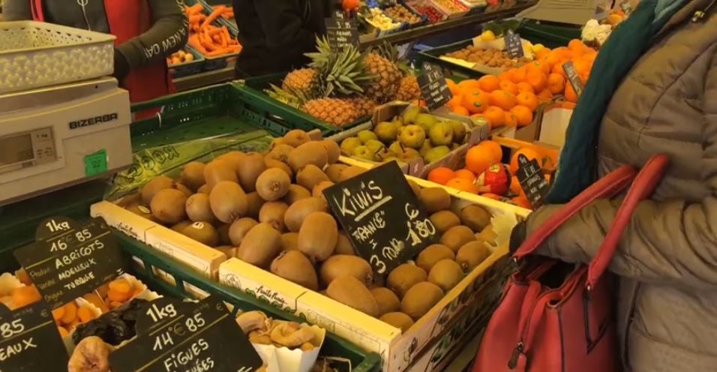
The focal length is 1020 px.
the handbag strap located at <625, 214> to the pineapple located at <332, 111> straight line: 3 feet
nearer the camera, the pineapple located at <332, 111> or the spot at pixel <140, 263>: The spot at pixel <140, 263>
the handbag strap located at <625, 214> observed depth: 5 feet
distant one of the spot at pixel <280, 122>, the spot at pixel <680, 70>: The spot at pixel <280, 122>
the spot at pixel <343, 214> distance from viewpoint: 5 feet
range the spot at pixel <140, 263> to the spot at pixel <343, 214>: 1 foot
